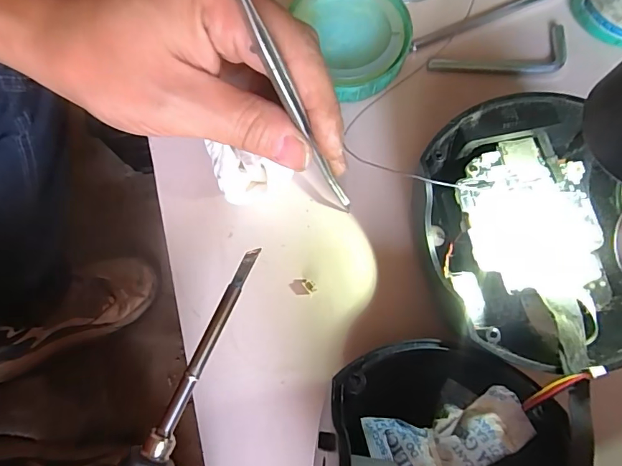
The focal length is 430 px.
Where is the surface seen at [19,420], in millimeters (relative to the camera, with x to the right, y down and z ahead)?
(-414, 266, 592)

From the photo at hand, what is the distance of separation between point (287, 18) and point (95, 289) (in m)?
0.523

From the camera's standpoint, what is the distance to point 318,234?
0.703 feet

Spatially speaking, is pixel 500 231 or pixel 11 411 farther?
pixel 11 411

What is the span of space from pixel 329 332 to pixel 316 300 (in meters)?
0.016

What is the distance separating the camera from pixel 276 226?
21.4cm

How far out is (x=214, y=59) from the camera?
0.557ft

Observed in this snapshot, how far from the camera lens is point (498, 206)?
0.187 meters

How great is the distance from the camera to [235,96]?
6.87 inches

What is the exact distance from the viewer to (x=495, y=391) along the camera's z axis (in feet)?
0.517

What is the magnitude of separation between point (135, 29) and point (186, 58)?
20mm

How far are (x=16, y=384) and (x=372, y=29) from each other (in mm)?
691

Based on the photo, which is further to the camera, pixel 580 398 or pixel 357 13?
pixel 357 13

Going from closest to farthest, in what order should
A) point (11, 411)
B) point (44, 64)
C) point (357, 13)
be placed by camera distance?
point (44, 64), point (357, 13), point (11, 411)

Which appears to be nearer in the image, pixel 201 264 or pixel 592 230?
pixel 592 230

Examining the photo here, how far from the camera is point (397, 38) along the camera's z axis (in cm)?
22.7

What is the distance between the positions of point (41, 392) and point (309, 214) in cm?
61.5

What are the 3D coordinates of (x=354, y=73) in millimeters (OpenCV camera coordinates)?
(21, -80, 221)

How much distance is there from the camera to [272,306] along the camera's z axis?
0.677ft

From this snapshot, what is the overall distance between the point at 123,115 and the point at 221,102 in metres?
0.040

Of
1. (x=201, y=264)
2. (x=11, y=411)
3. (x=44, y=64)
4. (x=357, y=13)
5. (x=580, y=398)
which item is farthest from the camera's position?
(x=11, y=411)

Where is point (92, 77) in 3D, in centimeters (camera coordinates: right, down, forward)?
(-8.4, -5.9, 16.3)

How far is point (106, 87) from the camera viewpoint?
0.539 ft
